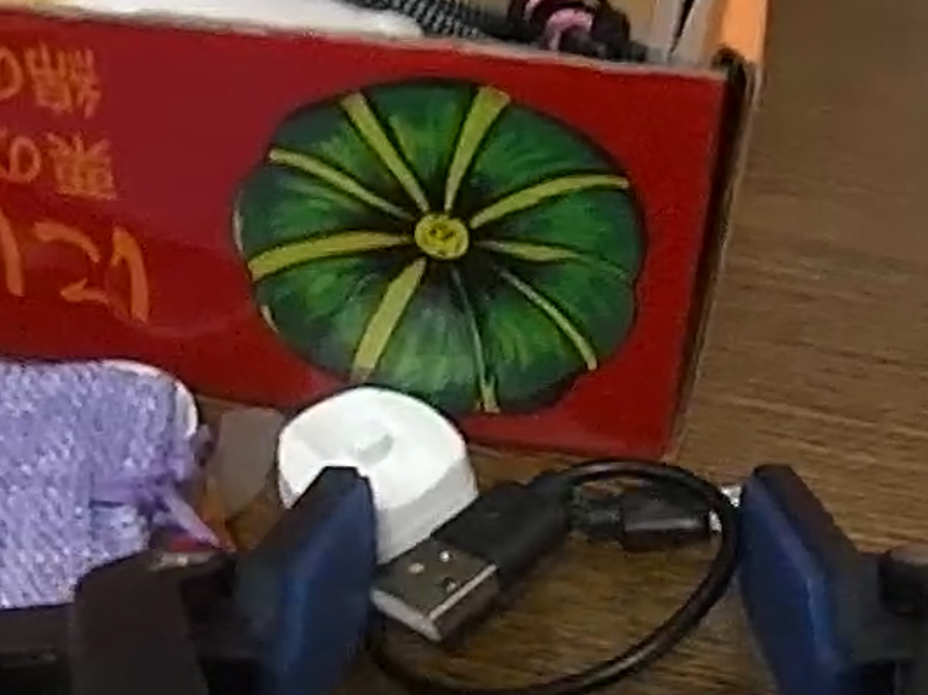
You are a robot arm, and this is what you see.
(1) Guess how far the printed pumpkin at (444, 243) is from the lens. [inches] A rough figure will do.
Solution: 7 inches.
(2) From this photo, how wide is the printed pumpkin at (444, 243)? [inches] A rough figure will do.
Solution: 2 inches.
